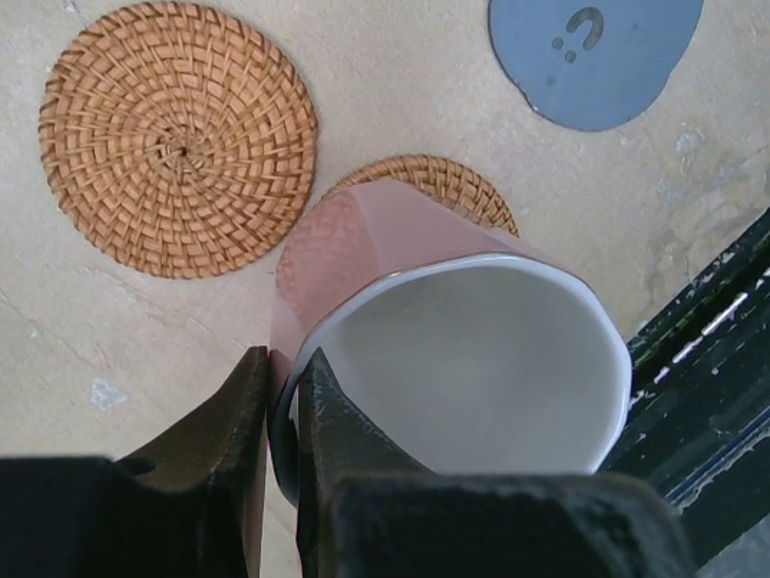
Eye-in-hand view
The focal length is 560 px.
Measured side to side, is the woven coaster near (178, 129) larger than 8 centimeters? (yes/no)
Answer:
yes
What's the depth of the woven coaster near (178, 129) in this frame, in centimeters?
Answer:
21.6 centimeters
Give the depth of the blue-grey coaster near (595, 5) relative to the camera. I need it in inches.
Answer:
8.4 inches
